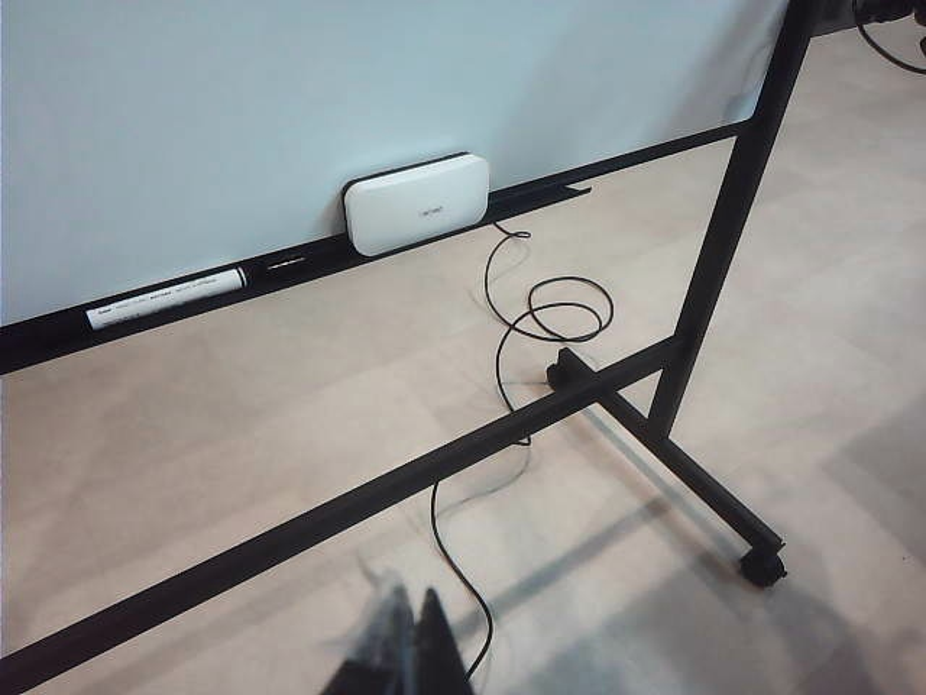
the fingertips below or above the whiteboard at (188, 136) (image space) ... Below.
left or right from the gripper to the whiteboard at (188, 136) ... Left.
